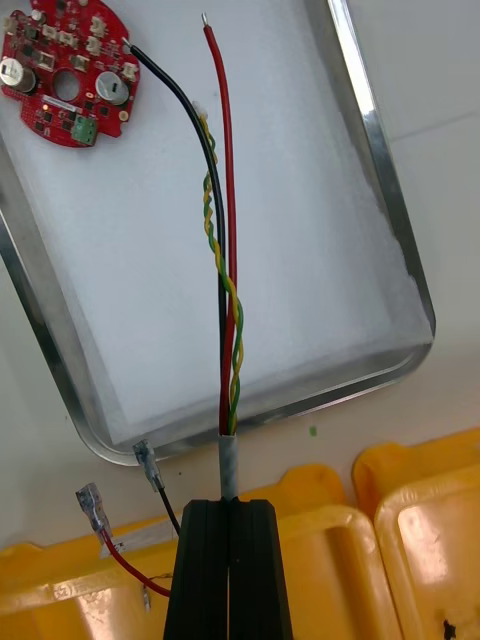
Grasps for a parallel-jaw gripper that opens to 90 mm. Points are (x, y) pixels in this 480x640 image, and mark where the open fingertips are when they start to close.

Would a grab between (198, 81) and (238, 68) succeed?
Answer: Yes

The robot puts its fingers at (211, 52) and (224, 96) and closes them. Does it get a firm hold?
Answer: No

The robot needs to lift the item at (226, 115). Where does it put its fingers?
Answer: [[191, 70], [252, 118]]

